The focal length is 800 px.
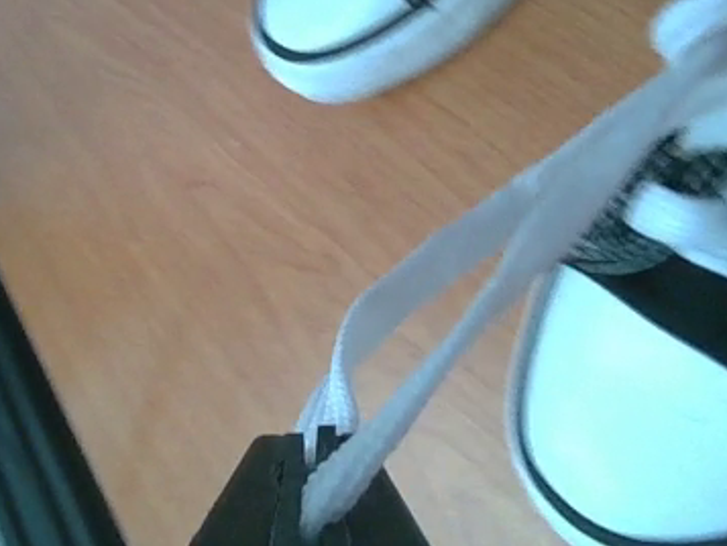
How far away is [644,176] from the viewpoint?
0.17 m

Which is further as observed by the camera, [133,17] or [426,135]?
[133,17]

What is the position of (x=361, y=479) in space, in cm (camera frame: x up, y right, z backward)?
(-2.0, 0.0, -7.9)

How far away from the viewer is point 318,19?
9.78 inches

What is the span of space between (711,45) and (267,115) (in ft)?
0.65

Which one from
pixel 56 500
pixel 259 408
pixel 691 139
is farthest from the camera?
pixel 56 500

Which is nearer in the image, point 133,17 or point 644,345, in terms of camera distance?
point 644,345

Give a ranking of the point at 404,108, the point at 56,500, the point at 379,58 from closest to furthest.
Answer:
1. the point at 379,58
2. the point at 404,108
3. the point at 56,500

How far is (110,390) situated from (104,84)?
15.1cm

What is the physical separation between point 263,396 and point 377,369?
5.4 centimetres

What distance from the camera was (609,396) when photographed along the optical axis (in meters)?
0.18

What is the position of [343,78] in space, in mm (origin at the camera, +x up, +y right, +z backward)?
(63, -7, -253)

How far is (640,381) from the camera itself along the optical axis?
17.4 cm

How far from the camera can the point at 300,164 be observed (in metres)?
0.30

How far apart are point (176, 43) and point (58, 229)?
0.12m

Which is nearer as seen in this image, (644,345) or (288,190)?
(644,345)

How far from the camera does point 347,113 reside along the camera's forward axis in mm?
288

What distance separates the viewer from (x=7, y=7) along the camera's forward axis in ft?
1.51

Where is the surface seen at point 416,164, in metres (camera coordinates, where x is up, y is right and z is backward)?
(0.037, 0.017, -0.267)

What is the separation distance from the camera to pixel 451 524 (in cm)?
24.7

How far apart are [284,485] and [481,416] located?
17.1 centimetres

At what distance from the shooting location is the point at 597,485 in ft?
0.59

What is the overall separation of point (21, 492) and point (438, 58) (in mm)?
291
